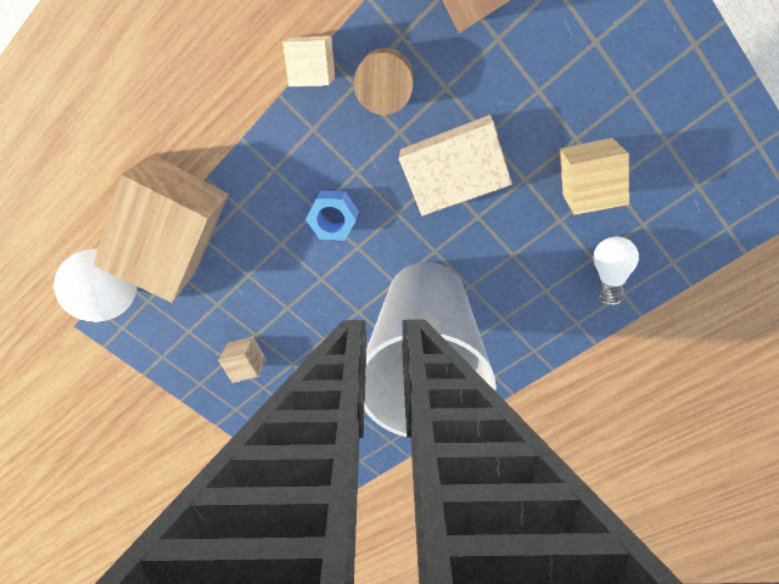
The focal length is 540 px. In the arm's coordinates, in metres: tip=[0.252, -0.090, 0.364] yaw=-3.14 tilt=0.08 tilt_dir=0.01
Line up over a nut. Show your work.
Nut: pixel (328, 226)
Spot straight below the gripper: (414, 97)
Error right in the picture ≈ -0.062 m
Error up in the picture ≈ -0.093 m
Picture right, in the arm's axes = (cos(yaw), sin(yaw)) = (cos(-3.14), sin(-3.14)) = (-1.000, -0.002)
Picture up, in the arm's axes = (-sin(yaw), cos(yaw)) = (0.002, -1.000)
Move = error right · picture right + error up · picture up = -0.062 · (-1.000, -0.002) + (-0.093) · (0.002, -1.000) = (0.062, 0.093) m
Target = tip + move = (0.252, -0.090) + (0.062, 0.093) = (0.314, 0.003) m
Distance to move = √(0.062² + 0.093²) = 0.112 m
Lined up before moving (within 0.02 m)? 0.112 ≥ 0.02, so no
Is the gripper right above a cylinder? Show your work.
Cylinder: pixel (384, 80)
Spot straight below the gripper: (414, 97)
Error right in the picture ≈ -0.019 m
Error up in the picture ≈ 0.013 m
Picture right, in the arm's axes = (cos(yaw), sin(yaw)) = (cos(-3.14), sin(-3.14)) = (-1.000, -0.002)
Picture up, in the arm's axes = (-sin(yaw), cos(yaw)) = (0.002, -1.000)
Move = error right · picture right + error up · picture up = -0.019 · (-1.000, -0.002) + 0.013 · (0.002, -1.000) = (0.019, -0.013) m
Target = tip + move = (0.252, -0.090) + (0.019, -0.013) = (0.271, -0.103) m
Distance to move = √(0.019² + (-0.013)²) = 0.023 m
Lined up (within 0.02 m)? 0.023 ≥ 0.02, so no
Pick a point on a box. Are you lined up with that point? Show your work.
Box: pixel (455, 166)
Spot straight below the gripper: (414, 97)
Error right in the picture ≈ 0.029 m
Error up in the picture ≈ -0.040 m
Picture right, in the arm's axes = (cos(yaw), sin(yaw)) = (cos(-3.14), sin(-3.14)) = (-1.000, -0.002)
Picture up, in the arm's axes = (-sin(yaw), cos(yaw)) = (0.002, -1.000)
Move = error right · picture right + error up · picture up = 0.029 · (-1.000, -0.002) + (-0.040) · (0.002, -1.000) = (-0.029, 0.040) m
Target = tip + move = (0.252, -0.090) + (-0.029, 0.040) = (0.223, -0.050) m
Distance to move = √((-0.029)² + 0.040²) = 0.049 m
Lined up (within 0.02 m)? 0.049 ≥ 0.02, so no
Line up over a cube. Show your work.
Cube: pixel (309, 61)
Spot straight below the gripper: (414, 97)
Error right in the picture ≈ -0.064 m
Error up in the picture ≈ 0.024 m
Picture right, in the arm's axes = (cos(yaw), sin(yaw)) = (cos(-3.14), sin(-3.14)) = (-1.000, -0.002)
Picture up, in the arm's axes = (-sin(yaw), cos(yaw)) = (0.002, -1.000)
Move = error right · picture right + error up · picture up = -0.064 · (-1.000, -0.002) + 0.024 · (0.002, -1.000) = (0.064, -0.024) m
Target = tip + move = (0.252, -0.090) + (0.064, -0.024) = (0.316, -0.114) m
Distance to move = √(0.064² + (-0.024)²) = 0.068 m
Lined up before moving (within 0.02 m)? 0.068 ≥ 0.02, so no
